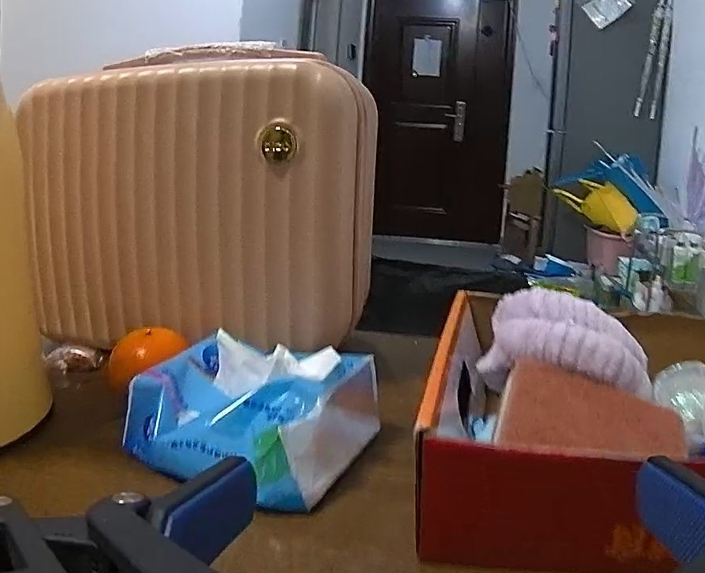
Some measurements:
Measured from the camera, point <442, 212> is 4.74 meters away.
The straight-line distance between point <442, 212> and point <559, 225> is 1.93 meters.
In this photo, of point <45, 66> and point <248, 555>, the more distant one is point <45, 66>.
